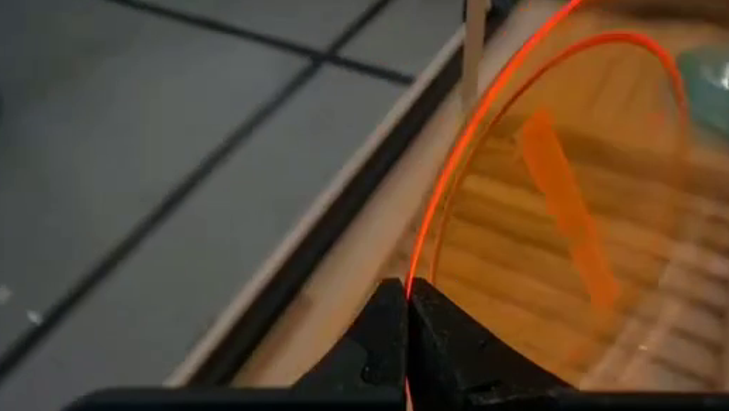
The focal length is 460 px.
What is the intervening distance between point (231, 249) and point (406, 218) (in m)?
1.254

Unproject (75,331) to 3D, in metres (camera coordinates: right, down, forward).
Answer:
(-0.892, 0.388, 1.388)

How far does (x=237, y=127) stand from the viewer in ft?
6.306

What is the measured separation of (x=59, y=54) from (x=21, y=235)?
1.311 m

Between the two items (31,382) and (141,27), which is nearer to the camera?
(31,382)

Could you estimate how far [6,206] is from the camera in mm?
1782

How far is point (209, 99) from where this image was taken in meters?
2.073

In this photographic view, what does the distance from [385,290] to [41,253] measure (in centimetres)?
190.1

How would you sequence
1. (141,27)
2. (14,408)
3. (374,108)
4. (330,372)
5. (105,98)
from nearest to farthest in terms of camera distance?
1. (330,372)
2. (14,408)
3. (374,108)
4. (105,98)
5. (141,27)

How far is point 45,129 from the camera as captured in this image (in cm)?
207.4

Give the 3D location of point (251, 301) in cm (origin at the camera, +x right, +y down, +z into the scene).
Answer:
(-8.4, 7.1, 33.7)

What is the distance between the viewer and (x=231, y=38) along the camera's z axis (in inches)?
94.02

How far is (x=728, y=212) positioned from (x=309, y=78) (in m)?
1.913

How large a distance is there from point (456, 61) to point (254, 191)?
1282 mm

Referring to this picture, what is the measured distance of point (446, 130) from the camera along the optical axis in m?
0.443

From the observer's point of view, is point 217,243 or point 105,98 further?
point 105,98

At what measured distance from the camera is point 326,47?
88.48 inches

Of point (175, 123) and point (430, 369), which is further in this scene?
point (175, 123)

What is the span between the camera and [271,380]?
0.996 ft

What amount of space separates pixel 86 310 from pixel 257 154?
792mm

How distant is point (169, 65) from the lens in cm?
229.6

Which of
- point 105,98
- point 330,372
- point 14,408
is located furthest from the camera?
point 105,98

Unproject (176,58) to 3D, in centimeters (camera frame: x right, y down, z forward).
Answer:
(-94.8, -74.0, 233.8)
